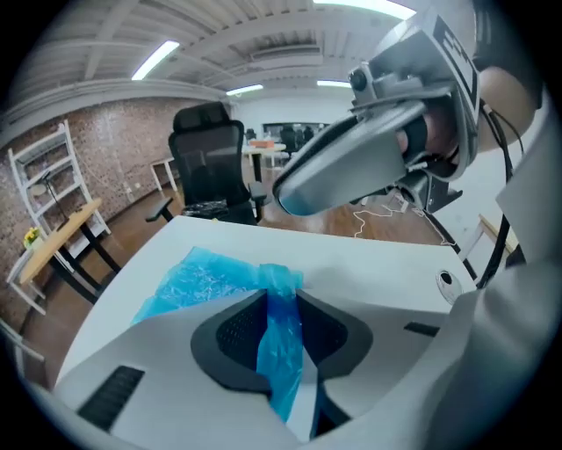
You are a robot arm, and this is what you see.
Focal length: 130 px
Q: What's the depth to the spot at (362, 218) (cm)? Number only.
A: 153.2
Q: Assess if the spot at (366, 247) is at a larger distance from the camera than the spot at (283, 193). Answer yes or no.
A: Yes.
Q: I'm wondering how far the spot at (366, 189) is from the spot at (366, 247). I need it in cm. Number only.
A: 14.6
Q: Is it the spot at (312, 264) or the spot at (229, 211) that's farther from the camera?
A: spot at (229, 211)
